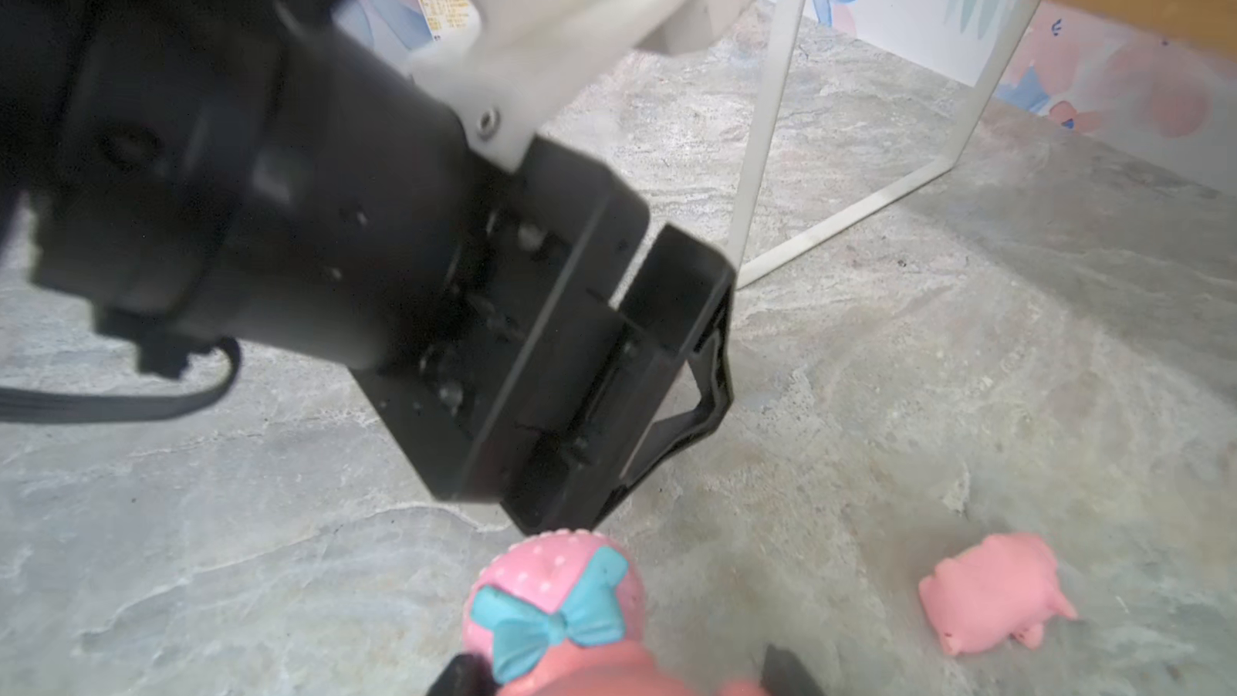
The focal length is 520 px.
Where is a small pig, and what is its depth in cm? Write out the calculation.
Position in the image: (991, 593)
Edges: (935, 629), (1056, 570)
Span in the image = sqrt((1056 - 935)^2 + (629 - 570)^2) = 135 px
Real span: about 4.2 cm
Depth = focal length * real span / span in the image = 520 * 4.2 / 135 = 16.2 cm
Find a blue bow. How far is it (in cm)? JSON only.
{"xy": [584, 623], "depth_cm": 8.3}
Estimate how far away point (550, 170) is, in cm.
9.6
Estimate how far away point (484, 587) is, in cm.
9.2
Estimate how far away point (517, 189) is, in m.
0.100
